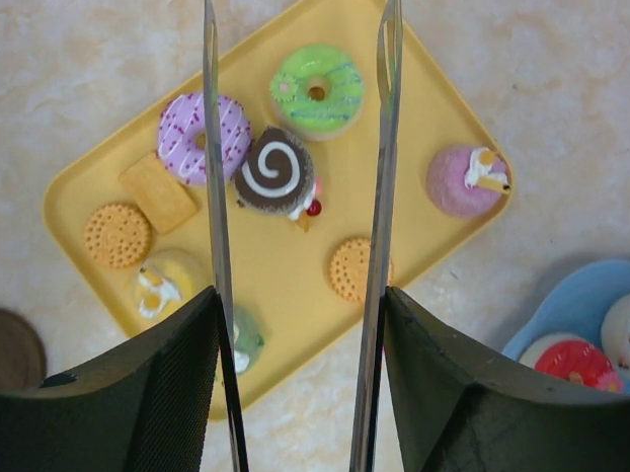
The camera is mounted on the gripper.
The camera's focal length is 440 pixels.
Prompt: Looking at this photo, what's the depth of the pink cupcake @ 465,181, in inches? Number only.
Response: 12.2

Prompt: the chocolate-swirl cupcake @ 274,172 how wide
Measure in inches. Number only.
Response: 2.1

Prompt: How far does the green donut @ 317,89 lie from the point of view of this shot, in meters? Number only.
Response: 0.310

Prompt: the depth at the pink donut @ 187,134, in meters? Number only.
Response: 0.303

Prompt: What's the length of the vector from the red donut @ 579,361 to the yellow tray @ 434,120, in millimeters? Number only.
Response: 206

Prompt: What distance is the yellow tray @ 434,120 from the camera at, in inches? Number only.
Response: 13.4

